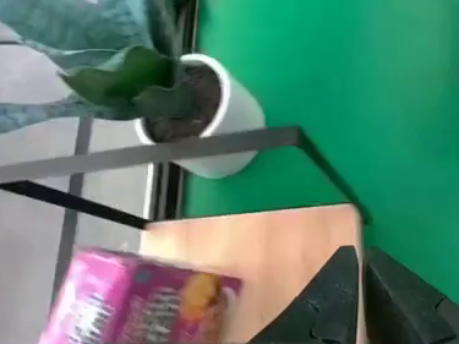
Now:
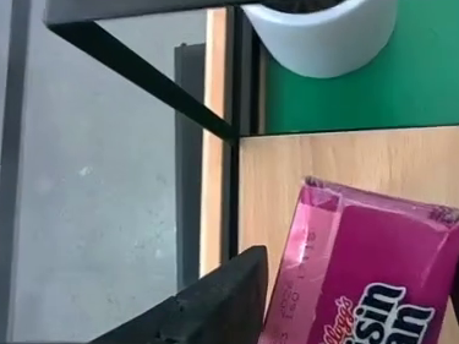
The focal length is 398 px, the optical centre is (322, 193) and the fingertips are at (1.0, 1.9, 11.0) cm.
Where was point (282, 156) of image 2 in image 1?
[169, 233]
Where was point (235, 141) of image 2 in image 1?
[142, 225]
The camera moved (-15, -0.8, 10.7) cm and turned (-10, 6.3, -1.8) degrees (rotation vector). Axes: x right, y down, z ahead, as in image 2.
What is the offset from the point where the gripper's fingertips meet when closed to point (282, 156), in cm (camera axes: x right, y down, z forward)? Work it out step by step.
In image 1: (169, 233)
Lens distortion: small
Corrected for the turn = (169, 233) rotated by (10, -6.3, 1.8) degrees = (116, 158)
Shift in x = 116 - 282 = -166 px
Pixels from centre = 116 - 322 = -206 px
Depth = (focal length * move right - pixels from centre * move ahead) / shift = (398 * (-15) - (-206) * 10.7) / (-166) = (-5970 - (-2204.2)) / (-166) = -3765.8 / (-166) = 22.7 cm
Right of the camera = (x - centre x) * depth / focal length = (282 - 322) * 22.7 / 398 = -2.3 cm
Down from the camera = (y - centre y) * depth / focal length = (156 - 193) * 22.7 / 398 = -2.1 cm
Offset = (right, down, depth) - fingertips = (-2.3, -2.1, 22.7) - (1.0, 1.9, 11.0) = (-3.3, -4.0, 11.7) cm
Would closing now pinch that exact spot? no
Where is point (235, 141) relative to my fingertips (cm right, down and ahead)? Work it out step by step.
In image 1: (142, 225)
Lens distortion: small
Corrected for the turn = (142, 225) rotated by (10, -6.3, 1.8) degrees = (86, 148)
Shift in x = 86 - 235 = -149 px
Pixels from centre = 86 - 322 = -236 px
Depth = (focal length * move right - pixels from centre * move ahead) / shift = (398 * (-15) - (-236) * 10.7) / (-149) = (-5970 - (-2525.2)) / (-149) = -3444.8 / (-149) = 23.1 cm
Right of the camera = (x - centre x) * depth / focal length = (235 - 322) * 23.1 / 398 = -5.0 cm
Down from the camera = (y - centre y) * depth / focal length = (141 - 193) * 23.1 / 398 = -3.0 cm
Offset = (right, down, depth) - fingertips = (-5.0, -3.0, 23.1) - (1.0, 1.9, 11.0) = (-6.0, -4.9, 12.1) cm
Would closing now pinch that exact spot? no
